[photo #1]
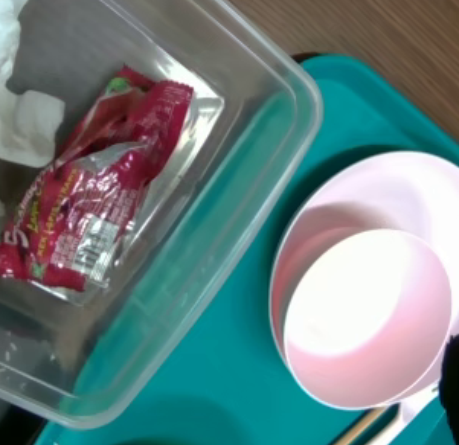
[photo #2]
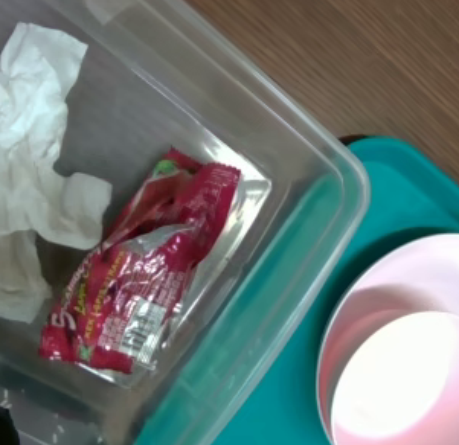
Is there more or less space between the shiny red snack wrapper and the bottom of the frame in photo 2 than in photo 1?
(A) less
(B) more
A
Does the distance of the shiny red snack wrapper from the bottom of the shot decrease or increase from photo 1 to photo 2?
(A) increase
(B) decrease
B
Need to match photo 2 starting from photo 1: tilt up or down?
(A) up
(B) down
A
